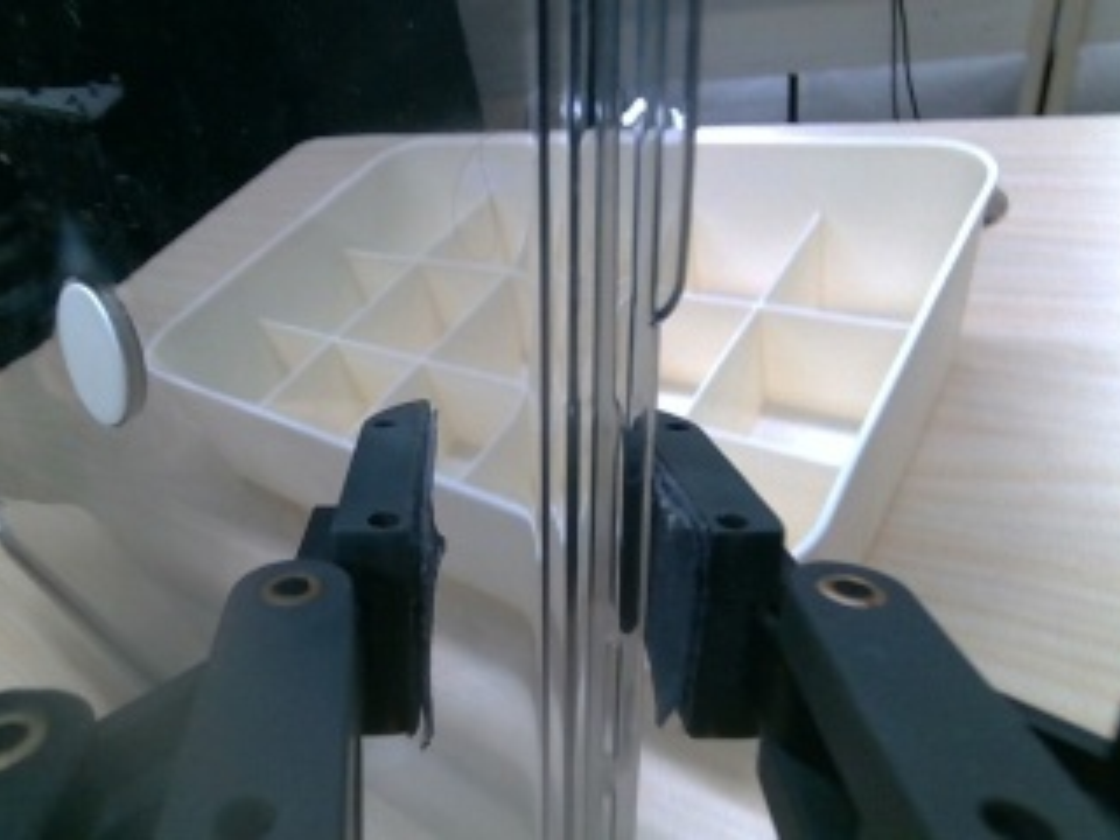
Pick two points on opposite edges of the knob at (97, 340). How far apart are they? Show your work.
True span ≈ 4.1 cm
Endpoints: (83, 281), (119, 424)
Apparent span = sqrt((119 - 83)^2 + (424 - 281)^2) = 147 px
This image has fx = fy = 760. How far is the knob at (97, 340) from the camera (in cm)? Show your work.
Distance = focal length * true span / apparent span = 760 * 4.1 / 147 = 21.2 cm
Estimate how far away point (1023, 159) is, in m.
0.361
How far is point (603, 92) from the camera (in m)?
0.068
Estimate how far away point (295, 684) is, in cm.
5.8
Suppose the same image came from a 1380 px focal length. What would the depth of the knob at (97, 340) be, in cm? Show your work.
Distance = focal length * true span / apparent span = 1380 * 4.1 / 147 = 38.5 cm
